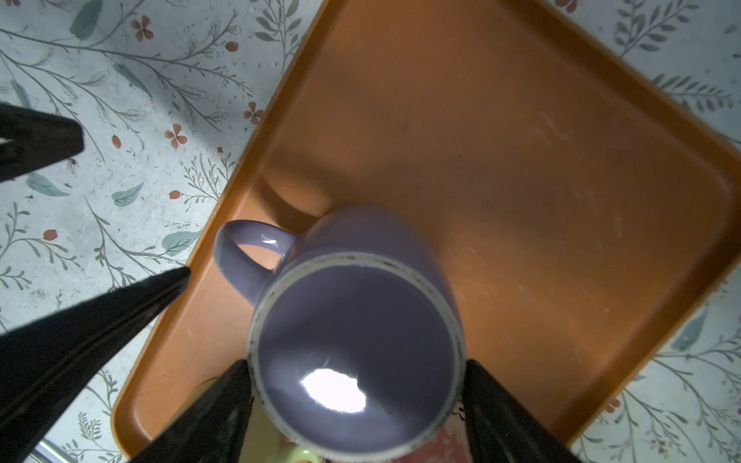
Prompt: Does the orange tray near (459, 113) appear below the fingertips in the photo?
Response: no

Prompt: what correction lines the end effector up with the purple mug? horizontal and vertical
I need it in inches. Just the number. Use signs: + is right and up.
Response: (+0.0, +0.5)

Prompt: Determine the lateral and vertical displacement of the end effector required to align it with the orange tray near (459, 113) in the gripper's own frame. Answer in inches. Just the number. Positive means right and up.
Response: (+2.5, +2.9)

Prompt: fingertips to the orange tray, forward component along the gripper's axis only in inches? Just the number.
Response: 4.1

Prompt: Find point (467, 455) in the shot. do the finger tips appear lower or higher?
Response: higher

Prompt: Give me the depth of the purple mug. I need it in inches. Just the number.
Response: 3.5

